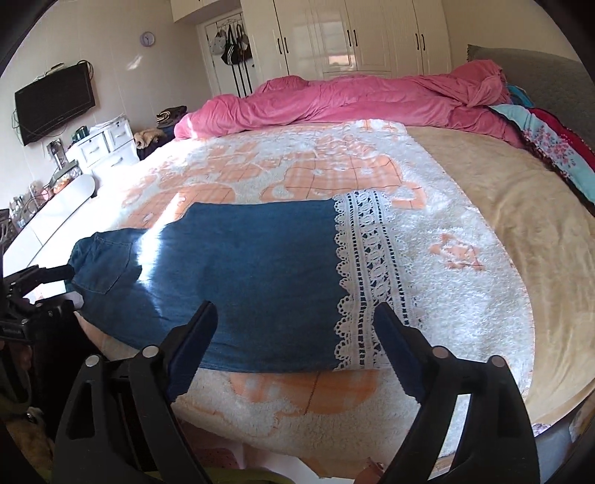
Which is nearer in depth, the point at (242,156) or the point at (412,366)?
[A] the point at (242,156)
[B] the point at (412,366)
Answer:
B
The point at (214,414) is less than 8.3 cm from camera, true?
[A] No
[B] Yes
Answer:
A
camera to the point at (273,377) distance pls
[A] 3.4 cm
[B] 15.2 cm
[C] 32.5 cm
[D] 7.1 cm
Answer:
B
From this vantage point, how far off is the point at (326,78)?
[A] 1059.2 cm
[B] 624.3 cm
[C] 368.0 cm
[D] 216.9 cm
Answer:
D
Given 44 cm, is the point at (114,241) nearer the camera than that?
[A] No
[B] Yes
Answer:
B
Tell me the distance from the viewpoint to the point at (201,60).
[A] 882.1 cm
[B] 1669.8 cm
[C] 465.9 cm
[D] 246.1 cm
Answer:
D
